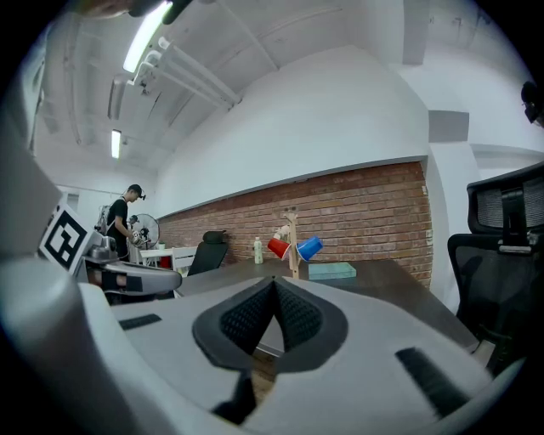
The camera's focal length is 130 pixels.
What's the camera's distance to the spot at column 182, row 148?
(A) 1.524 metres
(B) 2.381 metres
(B) 2.381 metres
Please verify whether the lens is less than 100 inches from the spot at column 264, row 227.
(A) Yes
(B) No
(A) Yes
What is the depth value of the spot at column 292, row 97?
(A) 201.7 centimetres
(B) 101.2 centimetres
(B) 101.2 centimetres
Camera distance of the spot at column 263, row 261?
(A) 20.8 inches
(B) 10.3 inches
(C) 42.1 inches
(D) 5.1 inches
(C) 42.1 inches
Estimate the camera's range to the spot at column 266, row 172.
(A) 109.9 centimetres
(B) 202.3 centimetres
(A) 109.9 centimetres
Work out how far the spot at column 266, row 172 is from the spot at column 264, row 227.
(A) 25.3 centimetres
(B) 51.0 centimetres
(B) 51.0 centimetres
